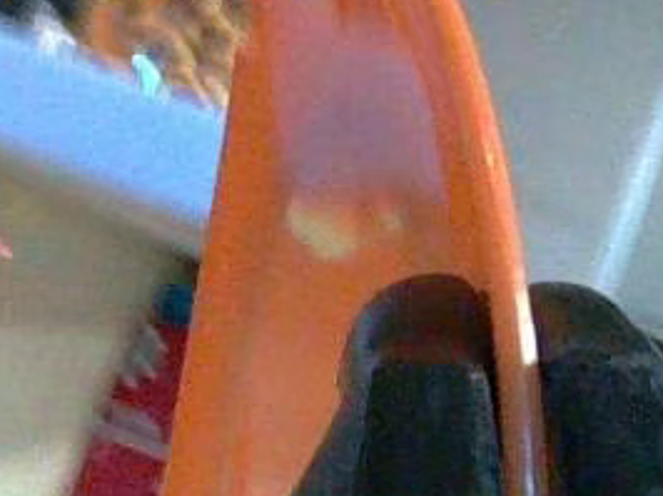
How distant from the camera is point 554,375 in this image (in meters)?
0.07

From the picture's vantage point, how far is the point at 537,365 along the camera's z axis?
74mm

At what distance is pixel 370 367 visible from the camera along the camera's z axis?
0.07 m

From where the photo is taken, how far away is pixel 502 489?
6.7 cm

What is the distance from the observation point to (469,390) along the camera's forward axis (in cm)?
7.0

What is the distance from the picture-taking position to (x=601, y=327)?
0.250 feet

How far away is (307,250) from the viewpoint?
0.18 meters

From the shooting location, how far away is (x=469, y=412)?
6.9 centimetres

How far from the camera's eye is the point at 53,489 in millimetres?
929
